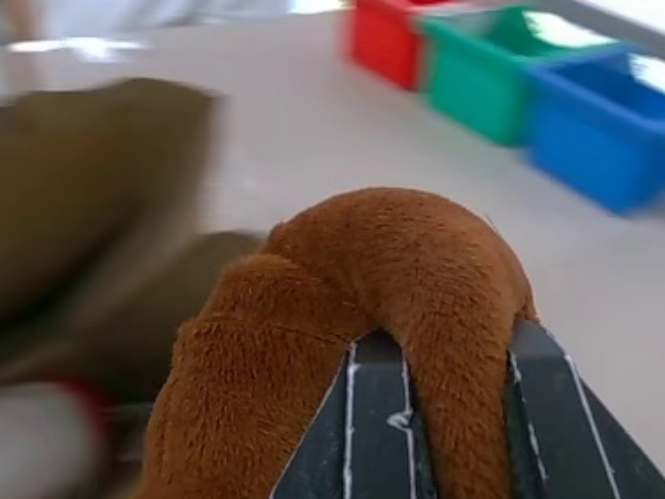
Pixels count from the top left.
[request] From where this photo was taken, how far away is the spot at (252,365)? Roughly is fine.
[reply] About 112 millimetres.
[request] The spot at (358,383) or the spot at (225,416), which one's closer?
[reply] The spot at (358,383).
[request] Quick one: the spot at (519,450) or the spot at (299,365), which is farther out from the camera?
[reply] The spot at (299,365).
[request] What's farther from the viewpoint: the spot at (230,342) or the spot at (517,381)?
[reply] The spot at (230,342).
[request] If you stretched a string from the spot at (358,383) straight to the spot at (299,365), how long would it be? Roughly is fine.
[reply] About 38 millimetres.
